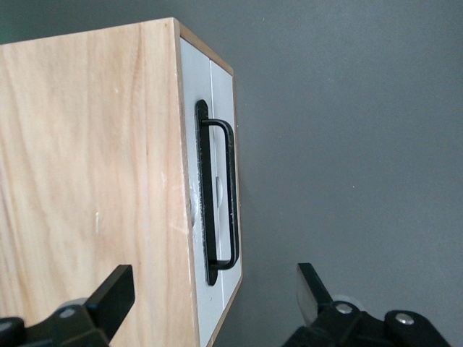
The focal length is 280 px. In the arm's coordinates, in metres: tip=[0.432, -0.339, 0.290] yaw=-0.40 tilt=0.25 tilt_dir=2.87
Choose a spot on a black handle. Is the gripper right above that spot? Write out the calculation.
Black handle: pixel (205, 122)
Going straight down, the gripper lands at: (273, 193)
Error right in the image ≈ -0.051 m
Error up in the image ≈ 0.102 m
Image right, in the arm's axes = (cos(yaw), sin(yaw)) = (cos(-0.40), sin(-0.40)) = (0.921, -0.389)
Image up, in the arm's axes = (-sin(yaw), cos(yaw)) = (0.389, 0.921)
Move = error right · image right + error up · image up = -0.051 · (0.921, -0.389) + 0.102 · (0.389, 0.921) = (-0.007, 0.114) m
New position = tip + move = (0.432, -0.339) + (-0.007, 0.114) = (0.425, -0.225) m
Distance to move = √((-0.007)² + 0.114²) = 0.114 m
Lined up (within 0.02 m)? 0.114 ≥ 0.02, so no
